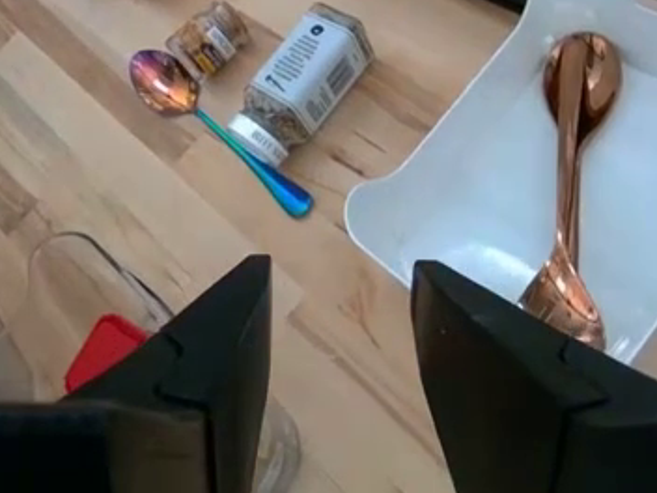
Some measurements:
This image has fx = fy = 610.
Dragging a cursor across the photo from the right edge to the left edge, which would it pass first, the copper spoon at pixel column 570, row 197 or the spice jar?
[A] the copper spoon [B] the spice jar
A
To shift the view from the copper spoon at pixel column 570, row 197 toward the spice jar, should the camera pan left or right?
[A] left [B] right
A
